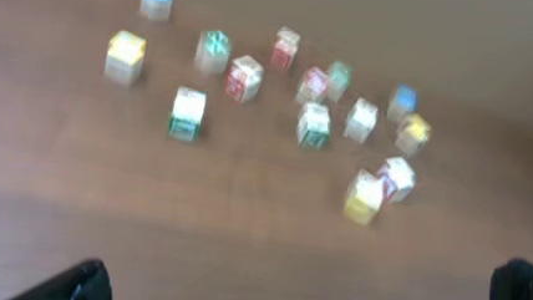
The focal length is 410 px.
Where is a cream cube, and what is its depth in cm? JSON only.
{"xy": [126, 46], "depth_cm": 43.8}
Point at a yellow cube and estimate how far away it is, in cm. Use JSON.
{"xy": [414, 131], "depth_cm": 57.1}
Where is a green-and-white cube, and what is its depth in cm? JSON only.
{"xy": [189, 100], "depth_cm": 42.2}
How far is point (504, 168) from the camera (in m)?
0.670
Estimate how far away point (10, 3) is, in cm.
45.5
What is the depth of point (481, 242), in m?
0.507
